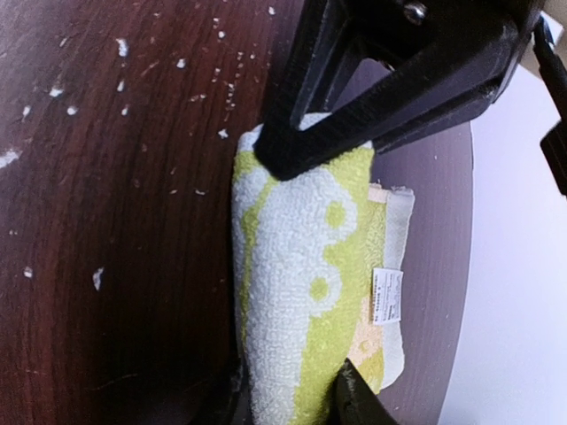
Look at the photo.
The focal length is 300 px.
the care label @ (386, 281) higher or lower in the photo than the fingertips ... higher
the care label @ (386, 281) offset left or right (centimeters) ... 5.2 right
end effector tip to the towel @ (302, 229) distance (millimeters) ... 51
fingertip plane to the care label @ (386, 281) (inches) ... 2.5
